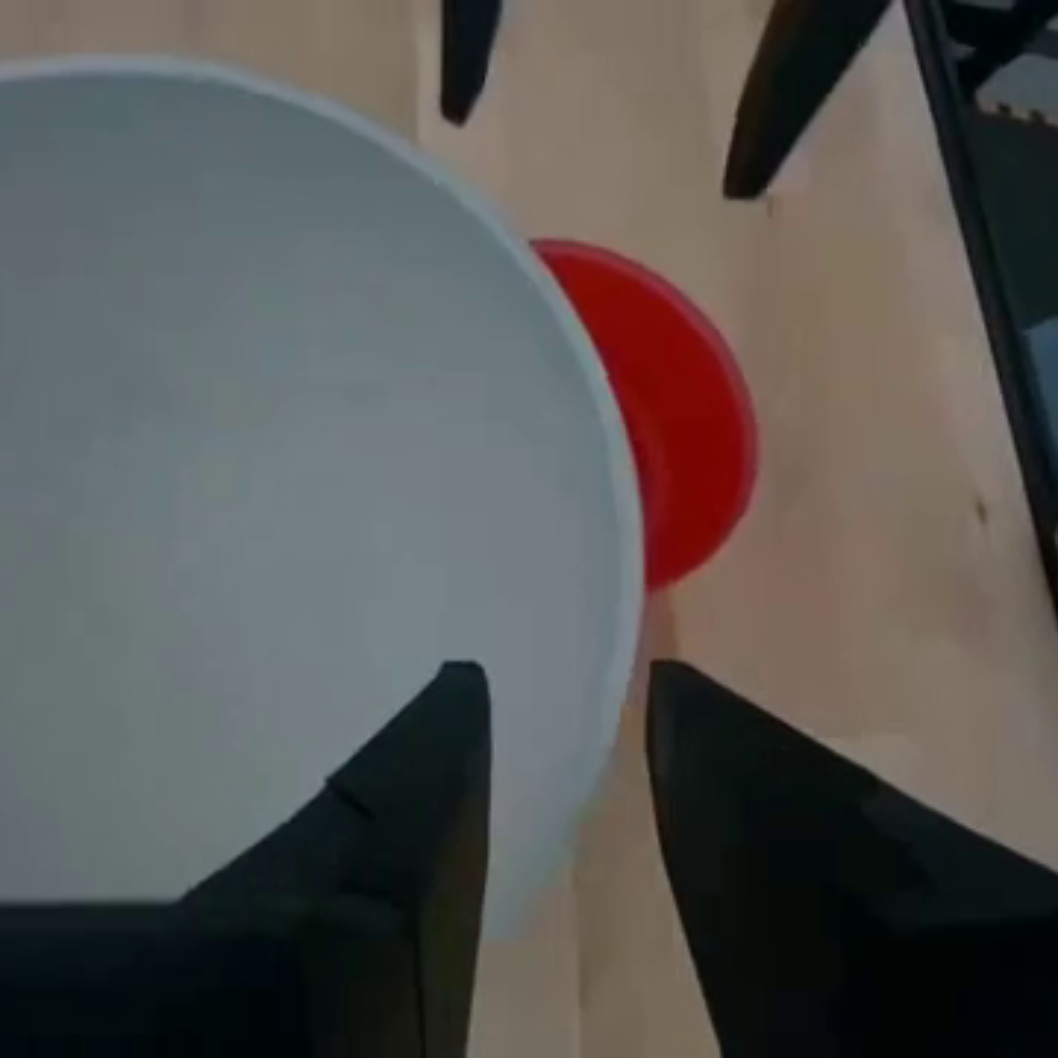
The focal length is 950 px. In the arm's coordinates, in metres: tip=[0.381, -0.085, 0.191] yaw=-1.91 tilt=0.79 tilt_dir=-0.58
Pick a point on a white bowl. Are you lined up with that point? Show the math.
White bowl: at (48, 468)
Spot straight below the gripper: (377, 856)
Offset right in the image ≈ -0.083 m
Offset up in the image ≈ 0.064 m
Image right, in the arm's axes = (cos(yaw), sin(yaw)) = (cos(-1.91), sin(-1.91)) = (-0.333, -0.943)
Image up, in the arm's axes = (-sin(yaw), cos(yaw)) = (0.943, -0.333)
Move = offset right × image right + offset up × image up = -0.083 × (-0.333, -0.943) + 0.064 × (0.943, -0.333) = (0.088, 0.057) m
New position = tip + move = (0.381, -0.085) + (0.088, 0.057) = (0.469, -0.028) m
Length of the move = √(0.088² + 0.057²) = 0.105 m
Lined up (within 0.02 m)? 0.105 ≥ 0.02, so no
